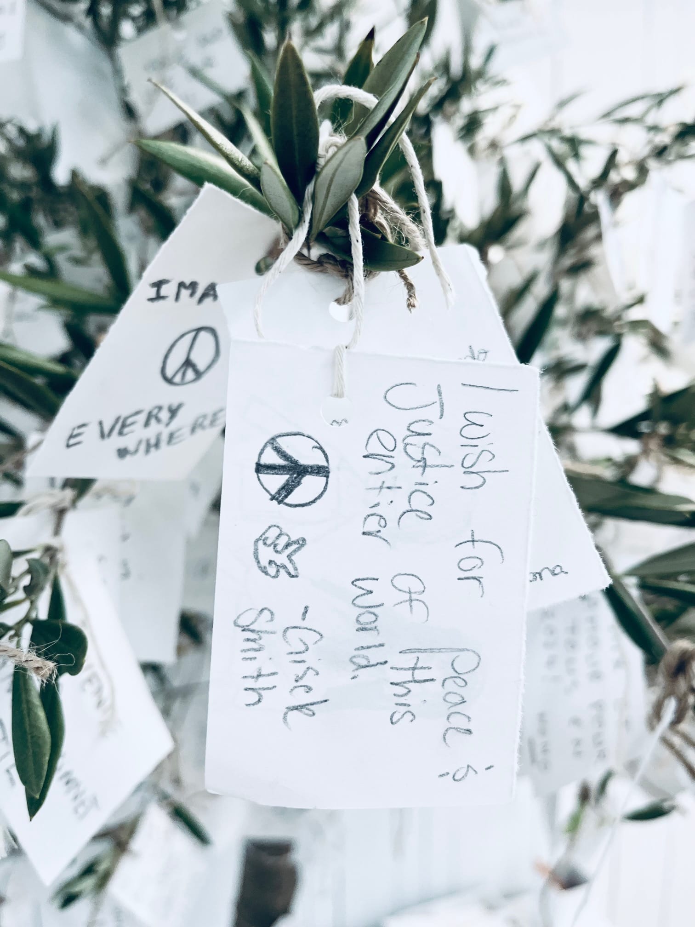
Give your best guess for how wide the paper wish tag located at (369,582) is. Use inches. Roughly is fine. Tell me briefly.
roughly 3in
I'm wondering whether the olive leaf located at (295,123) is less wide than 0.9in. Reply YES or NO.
YES
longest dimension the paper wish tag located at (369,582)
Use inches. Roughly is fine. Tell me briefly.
About 5in.
